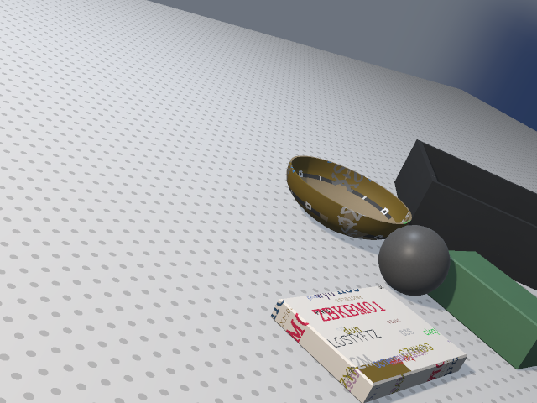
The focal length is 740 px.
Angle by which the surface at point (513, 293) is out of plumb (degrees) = 90
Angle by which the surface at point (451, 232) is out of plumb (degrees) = 0
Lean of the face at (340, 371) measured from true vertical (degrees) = 0
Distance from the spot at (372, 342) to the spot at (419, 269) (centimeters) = 8.0
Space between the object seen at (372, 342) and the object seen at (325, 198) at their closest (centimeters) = 5.2
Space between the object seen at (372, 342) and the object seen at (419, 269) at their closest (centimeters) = 1.6
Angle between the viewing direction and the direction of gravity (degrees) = 70
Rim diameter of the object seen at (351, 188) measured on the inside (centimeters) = 7.9
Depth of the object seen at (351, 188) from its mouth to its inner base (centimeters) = 2.2
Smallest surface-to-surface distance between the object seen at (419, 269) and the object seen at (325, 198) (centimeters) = 1.2
